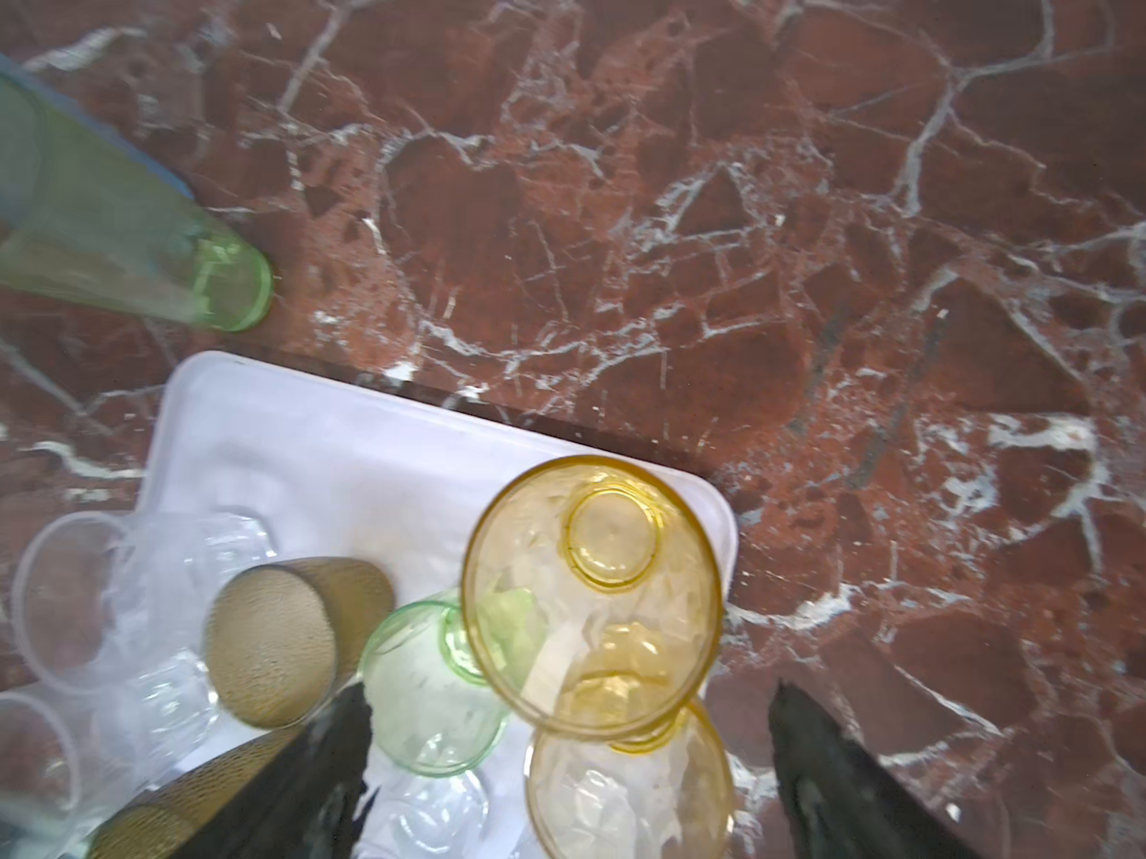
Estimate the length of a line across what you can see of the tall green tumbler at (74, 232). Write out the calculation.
Real span ≈ 7.4 cm
Endpoints: (35, 292), (127, 155)
Span in pixels = √((127 - 35)² + (292 - 155)²) = 165 px
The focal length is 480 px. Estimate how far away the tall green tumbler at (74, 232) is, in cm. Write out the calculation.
Distance from the camera = focal length · real span / span in pixels = 480 · 7.4 / 165 = 21.5 cm
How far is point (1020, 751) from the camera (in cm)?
25.5
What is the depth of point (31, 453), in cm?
36.3
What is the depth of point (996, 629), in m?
0.260
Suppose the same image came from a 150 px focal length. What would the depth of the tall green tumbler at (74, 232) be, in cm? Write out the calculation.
Distance from the camera = focal length · real span / span in pixels = 150 · 7.4 / 165 = 6.7 cm
